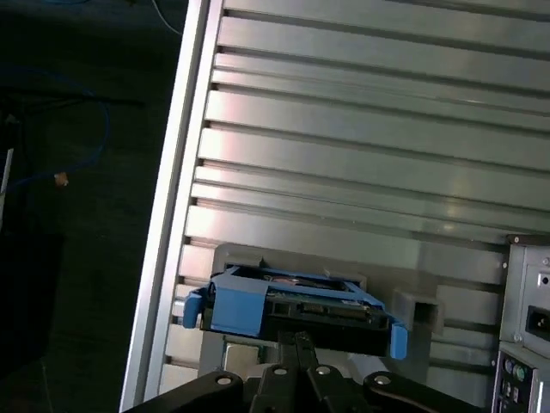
Operator: Which is closest to the camera between the surface at (x=250, y=364) and the surface at (x=125, y=366)? Tell me briefly.
Robot: The surface at (x=250, y=364) is closest.
Operator: Let me know the depth of the slatted table at (x=361, y=128). Tell me briefly.
Robot: I'd estimate 340 mm.
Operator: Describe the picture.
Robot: A dark gripper reaches toward a blue and black device in a grey holder on a grooved metal table, with metal-cased equipment at the right edge.
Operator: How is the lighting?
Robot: Dim, with a dark floor area
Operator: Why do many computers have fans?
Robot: Fans move air through the computer to carry heat away from its parts.
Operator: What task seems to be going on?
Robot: A robot gripper seems to be handling a blue-framed electronic part at a grey holder.
Operator: Is the spot at (x=292, y=308) more remote from the camera than the surface at (x=63, y=118)? Answer yes or no.
Robot: no
